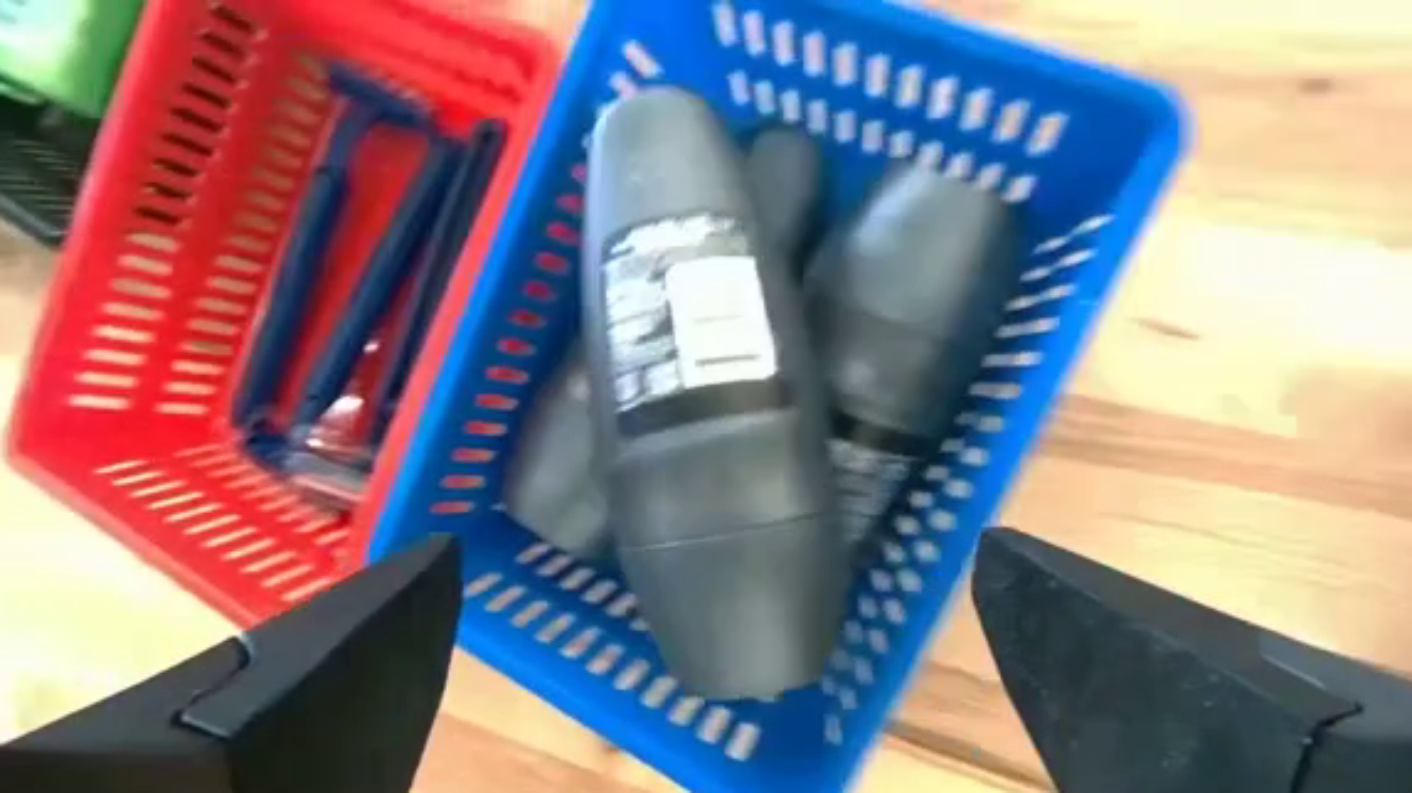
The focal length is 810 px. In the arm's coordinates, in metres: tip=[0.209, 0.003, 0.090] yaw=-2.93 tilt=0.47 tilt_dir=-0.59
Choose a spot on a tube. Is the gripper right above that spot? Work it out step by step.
Tube: pixel (701, 397)
Spot straight below the gripper: (784, 546)
Gap right in the picture ≈ -0.013 m
Gap up in the picture ≈ 0.025 m
Picture right, in the arm's axes = (cos(yaw), sin(yaw)) = (cos(-2.93), sin(-2.93)) = (-0.978, -0.210)
Picture up, in the arm's axes = (-sin(yaw), cos(yaw)) = (0.210, -0.978)
Move = gap right × picture right + gap up × picture up = -0.013 × (-0.978, -0.210) + 0.025 × (0.210, -0.978) = (0.018, -0.022) m
New position = tip + move = (0.209, 0.003) + (0.018, -0.022) = (0.227, -0.019) m
Length of the move = √(0.018² + (-0.022)²) = 0.028 m
Lined up (within 0.02 m)? 0.028 ≥ 0.02, so no
